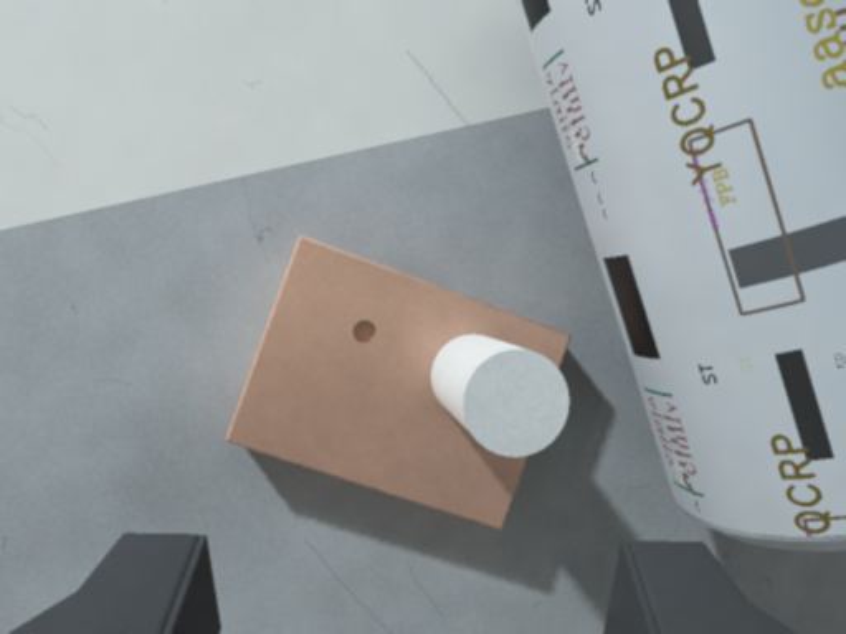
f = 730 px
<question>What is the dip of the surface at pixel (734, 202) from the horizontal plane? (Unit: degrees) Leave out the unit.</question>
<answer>38</answer>
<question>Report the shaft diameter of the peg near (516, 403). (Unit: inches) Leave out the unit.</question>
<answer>0.7</answer>
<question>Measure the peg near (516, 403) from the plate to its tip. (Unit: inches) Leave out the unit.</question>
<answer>1.5</answer>
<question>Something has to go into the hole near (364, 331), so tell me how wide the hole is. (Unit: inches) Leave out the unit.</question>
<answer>0.2</answer>
